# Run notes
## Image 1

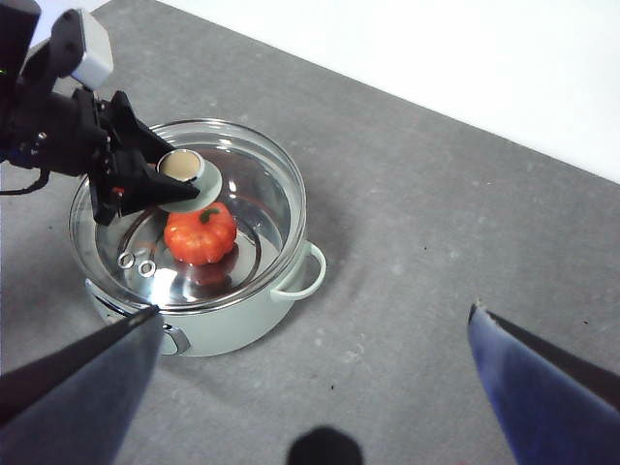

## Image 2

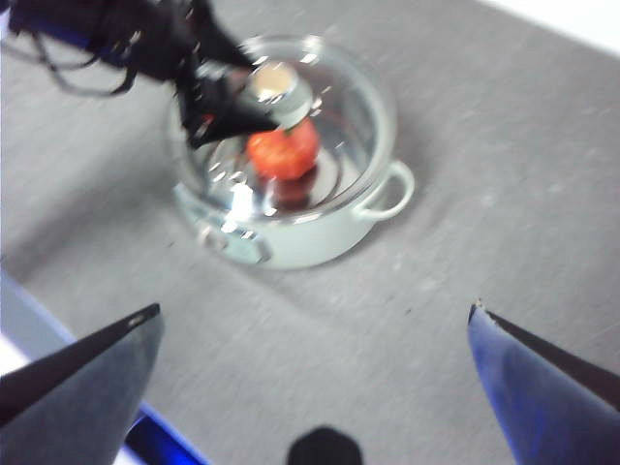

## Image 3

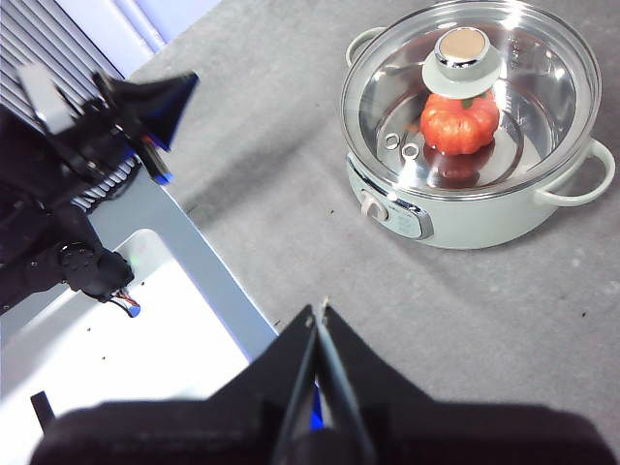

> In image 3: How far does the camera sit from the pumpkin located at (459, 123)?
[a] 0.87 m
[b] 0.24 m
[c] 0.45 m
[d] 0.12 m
c
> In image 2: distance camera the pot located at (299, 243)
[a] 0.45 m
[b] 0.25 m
a
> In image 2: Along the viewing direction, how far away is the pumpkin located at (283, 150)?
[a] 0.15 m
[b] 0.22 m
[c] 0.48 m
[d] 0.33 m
c
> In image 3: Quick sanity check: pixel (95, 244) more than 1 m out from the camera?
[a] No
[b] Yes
a
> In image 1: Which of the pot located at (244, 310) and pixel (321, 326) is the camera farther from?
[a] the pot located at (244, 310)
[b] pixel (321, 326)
b
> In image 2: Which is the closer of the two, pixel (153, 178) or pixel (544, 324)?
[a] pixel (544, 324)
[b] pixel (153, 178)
a
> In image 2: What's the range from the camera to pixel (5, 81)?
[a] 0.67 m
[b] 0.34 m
a
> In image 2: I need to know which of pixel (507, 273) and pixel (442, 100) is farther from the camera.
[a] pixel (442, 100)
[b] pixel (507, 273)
a
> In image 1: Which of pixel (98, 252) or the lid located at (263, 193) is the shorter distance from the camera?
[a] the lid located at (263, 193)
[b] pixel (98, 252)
b
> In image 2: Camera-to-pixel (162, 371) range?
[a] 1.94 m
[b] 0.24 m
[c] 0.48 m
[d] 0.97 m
c
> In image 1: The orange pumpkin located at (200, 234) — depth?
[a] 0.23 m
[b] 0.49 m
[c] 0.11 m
b
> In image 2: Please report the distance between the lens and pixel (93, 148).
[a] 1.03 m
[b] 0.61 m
b
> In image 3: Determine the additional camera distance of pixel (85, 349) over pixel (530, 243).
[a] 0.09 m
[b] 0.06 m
a
